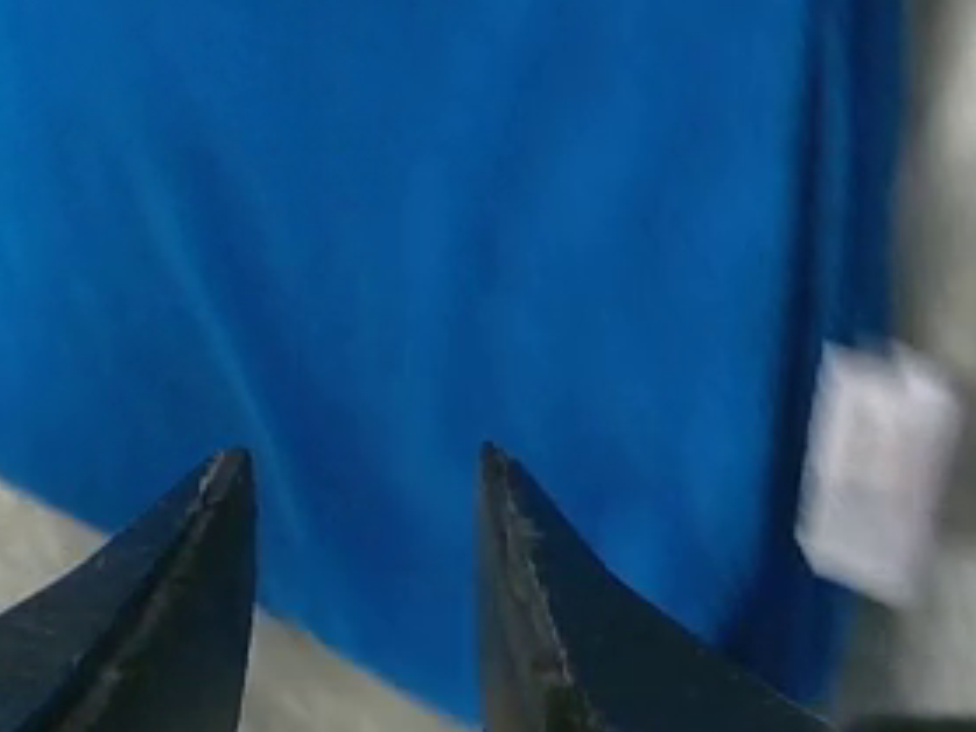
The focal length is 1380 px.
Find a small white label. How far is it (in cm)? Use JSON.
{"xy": [883, 425], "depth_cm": 15.9}
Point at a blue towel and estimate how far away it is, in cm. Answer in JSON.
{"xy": [369, 92], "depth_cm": 22.3}
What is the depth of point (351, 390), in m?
0.236
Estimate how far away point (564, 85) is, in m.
0.192
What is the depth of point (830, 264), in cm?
16.1
